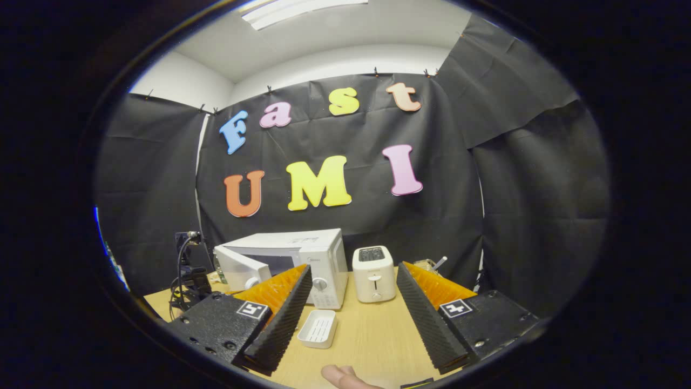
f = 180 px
Operator: Say the depth of the toaster @ (374, 273). (in centimetres)
Robot: ~45.9 centimetres.
Operator: Camera-wise, the microwave @ (291, 259) or the tray @ (318, 328), which is closer?
Robot: The tray.
Operator: Tell me the distance between the camera and the surface at (464, 213). (in centimetres)
Robot: ~76.9 centimetres.
